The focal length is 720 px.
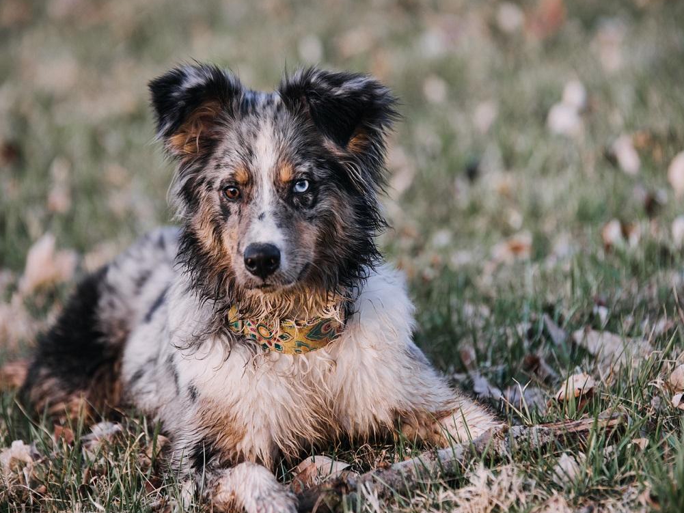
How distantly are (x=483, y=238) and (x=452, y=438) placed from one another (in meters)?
2.80

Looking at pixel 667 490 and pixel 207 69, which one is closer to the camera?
pixel 667 490

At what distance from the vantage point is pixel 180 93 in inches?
123

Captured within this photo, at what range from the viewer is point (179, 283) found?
141 inches

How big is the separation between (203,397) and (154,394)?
812 millimetres

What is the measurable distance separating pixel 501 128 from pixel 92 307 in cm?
399

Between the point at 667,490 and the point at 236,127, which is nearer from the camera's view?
the point at 667,490

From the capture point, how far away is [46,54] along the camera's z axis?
33.9 feet

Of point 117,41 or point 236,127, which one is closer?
point 236,127

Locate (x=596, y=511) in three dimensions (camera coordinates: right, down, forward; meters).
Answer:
(0.87, 0.87, 2.47)

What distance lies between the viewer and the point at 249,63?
8749 mm

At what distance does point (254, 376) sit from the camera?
123 inches

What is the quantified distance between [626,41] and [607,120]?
1729 mm

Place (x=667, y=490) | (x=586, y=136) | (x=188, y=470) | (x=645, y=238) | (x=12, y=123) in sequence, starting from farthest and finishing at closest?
(x=12, y=123) > (x=586, y=136) > (x=645, y=238) > (x=188, y=470) > (x=667, y=490)

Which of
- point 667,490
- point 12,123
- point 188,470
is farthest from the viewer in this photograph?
point 12,123

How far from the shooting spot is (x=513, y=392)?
11.4 feet

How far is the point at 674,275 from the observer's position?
4.20 m

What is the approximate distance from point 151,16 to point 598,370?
31.2ft

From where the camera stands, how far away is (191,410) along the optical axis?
321 cm

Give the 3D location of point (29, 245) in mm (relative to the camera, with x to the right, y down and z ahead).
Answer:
(-2711, -95, 6244)

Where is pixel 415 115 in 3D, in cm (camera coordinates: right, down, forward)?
(76, -147, 753)

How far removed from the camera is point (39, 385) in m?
4.24

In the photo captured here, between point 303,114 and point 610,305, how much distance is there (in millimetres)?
2087
